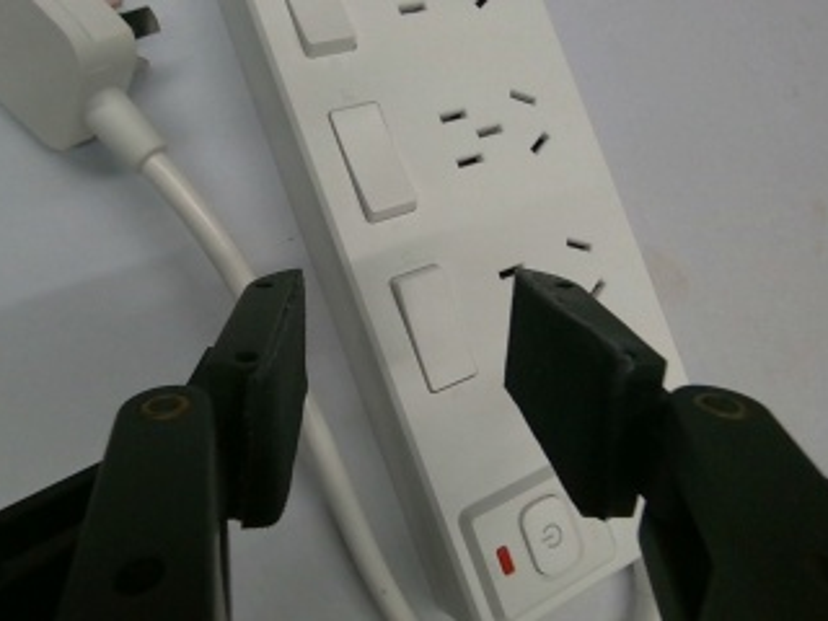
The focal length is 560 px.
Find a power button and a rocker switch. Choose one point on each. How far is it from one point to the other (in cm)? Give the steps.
Power button: pixel (549, 536), depth ≈ 13.6 cm
Rocker switch: pixel (433, 324), depth ≈ 13.7 cm
Gap in the image plane ≈ 5.9 cm
Depth gap = 13.7 - 13.6 = 0.1 cm
Distance = sqrt(gap in the image plane^2 + depth gap^2) = sqrt(5.9^2 + 0.1^2) = 5.9 cm
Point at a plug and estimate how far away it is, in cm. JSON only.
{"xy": [47, 65], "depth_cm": 11.8}
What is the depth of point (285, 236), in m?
0.16
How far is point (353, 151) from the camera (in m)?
0.14
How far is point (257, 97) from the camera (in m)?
0.15
